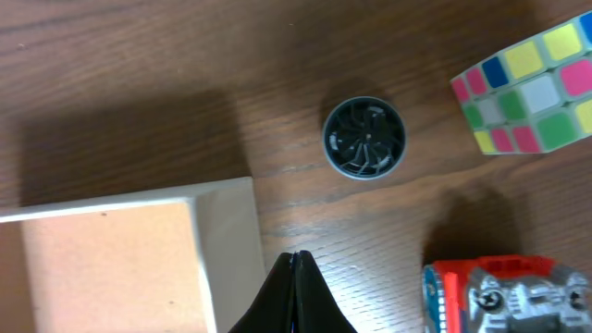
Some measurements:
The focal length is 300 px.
- Can the hand, opened 3 cm, get around the round black spoked wheel at (364, 143)?
Options: No | Yes
- No
- Looking at this photo, what's the depth of the colour cube at (523, 92)?
Options: 39.1 cm | 63.8 cm | 23.9 cm | 14.6 cm
- 14.6 cm
- What's the distance to the round black spoked wheel at (364, 143) from the camera position?
Options: 11.3 cm | 6.9 cm | 18.4 cm
- 18.4 cm
